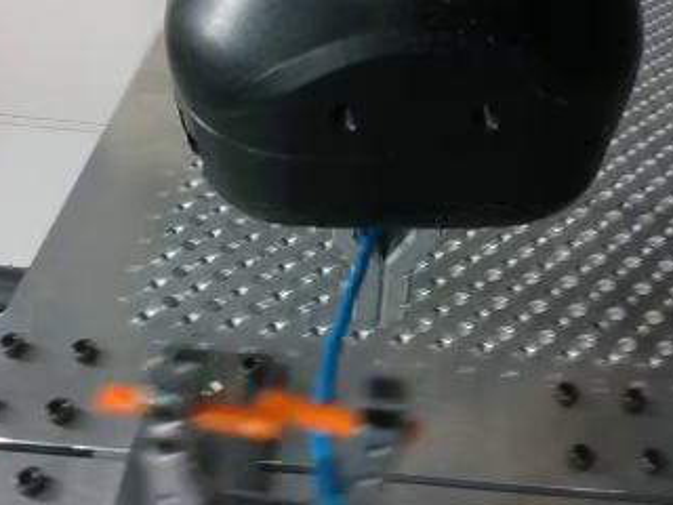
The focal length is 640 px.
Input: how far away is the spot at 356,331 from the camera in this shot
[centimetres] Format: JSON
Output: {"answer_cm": 30.2}
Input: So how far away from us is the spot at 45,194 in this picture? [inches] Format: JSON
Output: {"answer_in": 54.0}
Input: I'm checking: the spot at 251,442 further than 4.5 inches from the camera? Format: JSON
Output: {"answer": true}
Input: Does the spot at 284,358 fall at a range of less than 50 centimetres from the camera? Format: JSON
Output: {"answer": true}
